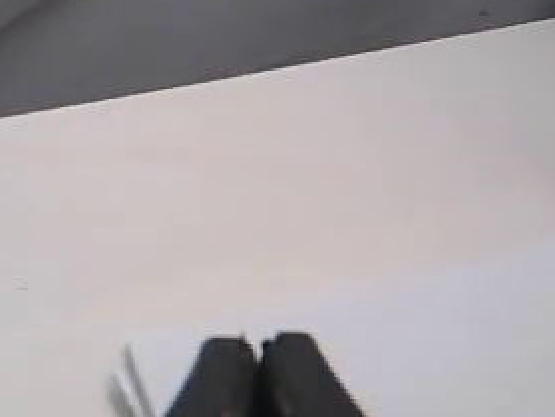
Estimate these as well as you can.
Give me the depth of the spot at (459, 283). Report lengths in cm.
51.2 cm.

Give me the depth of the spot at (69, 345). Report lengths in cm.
47.3 cm.

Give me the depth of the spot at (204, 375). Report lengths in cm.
10.4 cm.

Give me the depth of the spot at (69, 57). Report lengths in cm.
94.6 cm.

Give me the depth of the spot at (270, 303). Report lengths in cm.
50.3 cm.

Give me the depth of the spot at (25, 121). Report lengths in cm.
67.7 cm.

